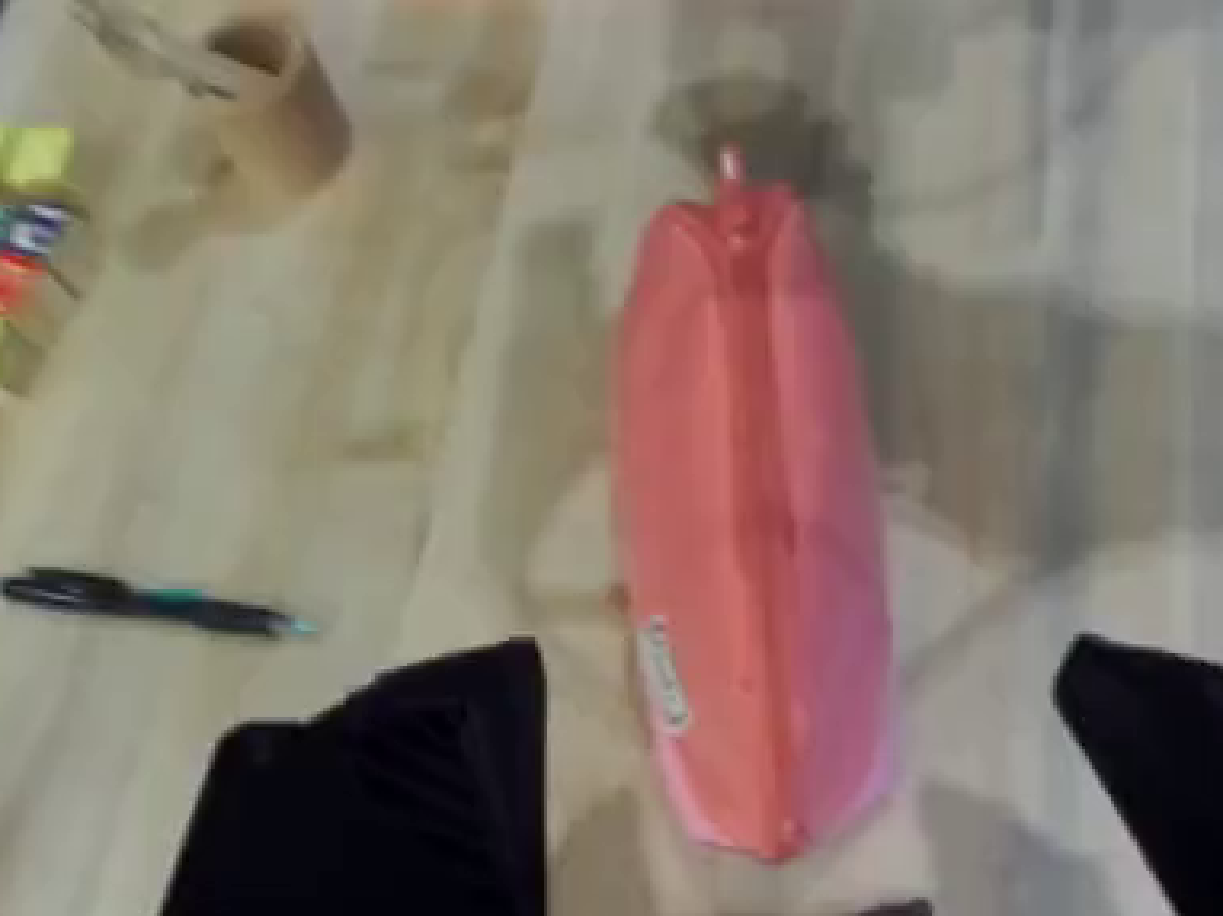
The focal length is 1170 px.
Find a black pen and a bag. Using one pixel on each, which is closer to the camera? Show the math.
Black pen: pixel (155, 600), depth ≈ 47.5 cm
Bag: pixel (757, 530), depth ≈ 34.8 cm
Depths: 34.8 < 47.5
Closer: bag
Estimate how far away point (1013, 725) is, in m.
0.40
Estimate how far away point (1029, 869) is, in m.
0.38
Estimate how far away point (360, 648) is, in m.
0.46
